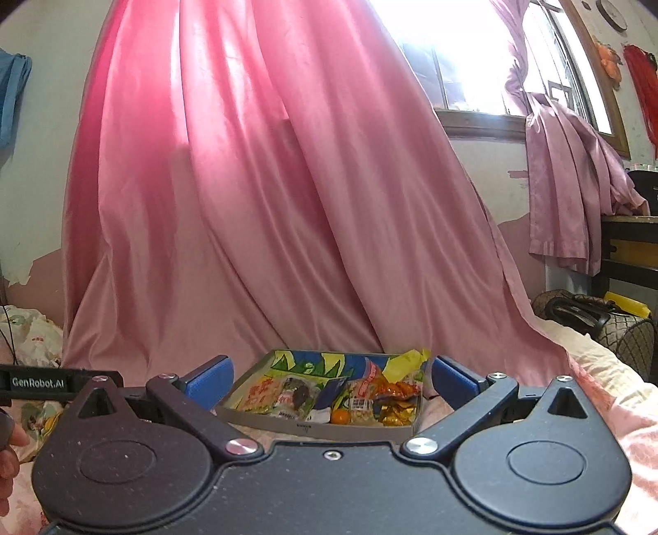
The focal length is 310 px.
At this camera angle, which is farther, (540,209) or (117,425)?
(540,209)

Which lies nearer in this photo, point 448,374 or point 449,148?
point 448,374

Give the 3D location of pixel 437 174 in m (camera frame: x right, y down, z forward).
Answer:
(0.219, -0.227, 0.585)

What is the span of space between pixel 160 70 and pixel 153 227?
463mm

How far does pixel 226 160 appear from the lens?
0.603m

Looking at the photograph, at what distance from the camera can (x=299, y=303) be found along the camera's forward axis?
699mm

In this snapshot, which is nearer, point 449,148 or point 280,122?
point 449,148

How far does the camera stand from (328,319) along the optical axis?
707 millimetres

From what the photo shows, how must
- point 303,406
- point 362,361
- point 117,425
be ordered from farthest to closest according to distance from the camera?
1. point 362,361
2. point 303,406
3. point 117,425

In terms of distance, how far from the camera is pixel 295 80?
1.855 ft

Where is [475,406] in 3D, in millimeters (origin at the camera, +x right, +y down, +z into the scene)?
(38, 33, 71)

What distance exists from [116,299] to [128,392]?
656 millimetres

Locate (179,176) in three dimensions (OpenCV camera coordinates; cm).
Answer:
(-39.2, -27.4, 68.4)

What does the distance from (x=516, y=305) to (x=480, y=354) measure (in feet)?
0.416

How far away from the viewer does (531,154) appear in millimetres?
680

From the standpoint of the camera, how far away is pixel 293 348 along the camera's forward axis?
0.723m

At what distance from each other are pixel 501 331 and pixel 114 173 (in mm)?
953

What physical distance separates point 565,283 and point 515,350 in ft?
1.484

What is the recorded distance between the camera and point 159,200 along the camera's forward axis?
0.664m

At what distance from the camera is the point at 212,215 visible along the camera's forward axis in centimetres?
61.6

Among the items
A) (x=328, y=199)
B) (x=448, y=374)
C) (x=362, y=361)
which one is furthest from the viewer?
(x=362, y=361)

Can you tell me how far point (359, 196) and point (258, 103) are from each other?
0.350m

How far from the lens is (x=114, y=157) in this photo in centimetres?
56.1
